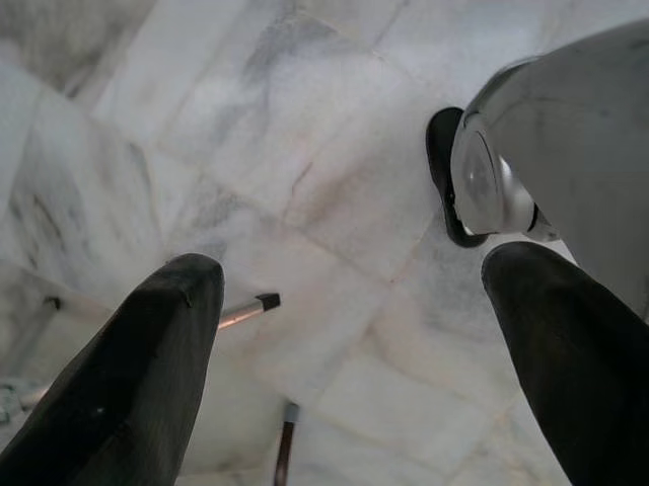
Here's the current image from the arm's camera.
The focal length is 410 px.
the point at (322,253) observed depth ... 64.4 cm
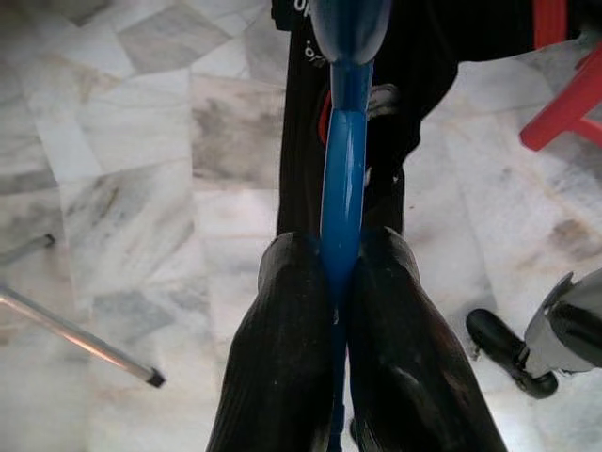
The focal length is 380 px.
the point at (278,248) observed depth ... 8.4 cm
